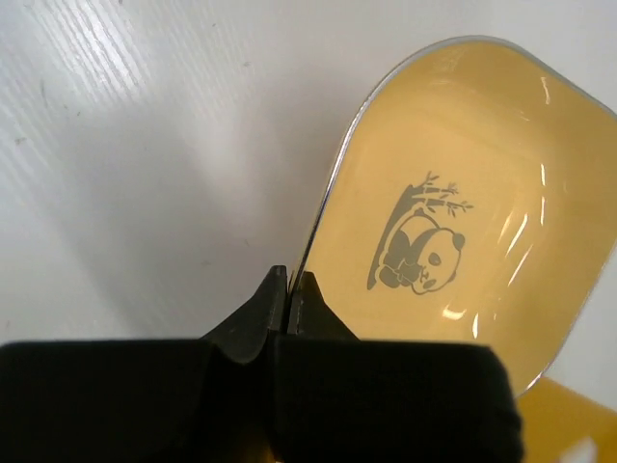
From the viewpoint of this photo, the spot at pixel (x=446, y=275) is 0.20 meters away.
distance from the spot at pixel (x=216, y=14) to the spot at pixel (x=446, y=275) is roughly 0.18 meters
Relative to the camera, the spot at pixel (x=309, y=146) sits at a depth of 0.22 meters.
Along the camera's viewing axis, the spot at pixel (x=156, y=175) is 0.20 meters out.
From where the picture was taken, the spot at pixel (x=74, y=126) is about 0.18 meters away.
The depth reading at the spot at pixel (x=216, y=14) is 0.19 meters.
